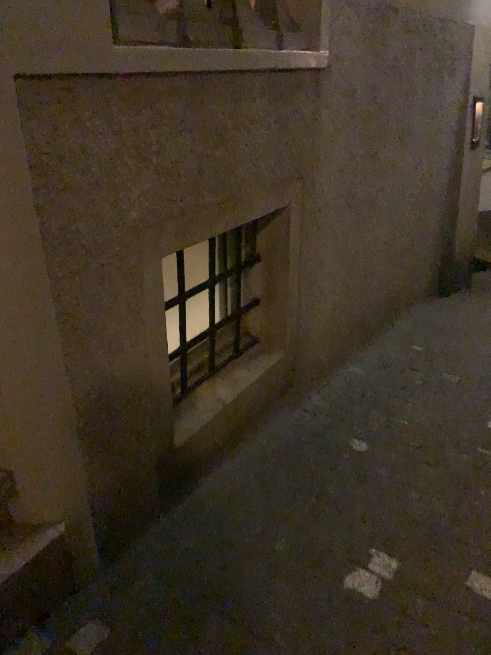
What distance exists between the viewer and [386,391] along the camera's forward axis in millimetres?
3083

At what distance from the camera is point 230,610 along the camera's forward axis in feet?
5.25

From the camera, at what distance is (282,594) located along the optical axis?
5.48 feet

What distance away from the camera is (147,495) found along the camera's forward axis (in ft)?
5.90

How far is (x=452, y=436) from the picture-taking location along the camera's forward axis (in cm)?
268

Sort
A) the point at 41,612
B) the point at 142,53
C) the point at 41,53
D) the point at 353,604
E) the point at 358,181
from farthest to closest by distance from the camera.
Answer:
the point at 358,181
the point at 353,604
the point at 41,612
the point at 142,53
the point at 41,53

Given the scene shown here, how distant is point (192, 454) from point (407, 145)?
8.35 ft

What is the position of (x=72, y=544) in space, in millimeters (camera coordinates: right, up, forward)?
(-487, -612, 1557)

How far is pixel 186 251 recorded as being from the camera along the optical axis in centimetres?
197

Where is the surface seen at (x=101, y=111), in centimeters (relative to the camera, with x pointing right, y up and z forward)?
(-34, 51, 130)

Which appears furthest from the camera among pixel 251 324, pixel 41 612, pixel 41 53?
pixel 251 324

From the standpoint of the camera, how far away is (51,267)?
1.26 meters

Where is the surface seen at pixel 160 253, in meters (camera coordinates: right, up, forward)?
(-0.24, 0.21, 1.58)

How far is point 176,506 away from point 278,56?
1608mm

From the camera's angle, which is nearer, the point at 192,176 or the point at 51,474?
the point at 51,474

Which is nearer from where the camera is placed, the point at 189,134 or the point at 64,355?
the point at 64,355

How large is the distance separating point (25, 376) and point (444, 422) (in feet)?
7.10

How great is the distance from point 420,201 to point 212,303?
8.55 ft

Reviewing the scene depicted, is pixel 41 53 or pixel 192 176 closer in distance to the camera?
pixel 41 53

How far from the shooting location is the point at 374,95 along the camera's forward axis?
2.84 meters

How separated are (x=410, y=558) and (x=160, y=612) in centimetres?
85

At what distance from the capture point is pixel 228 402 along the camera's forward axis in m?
2.22

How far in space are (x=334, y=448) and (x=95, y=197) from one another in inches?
63.7
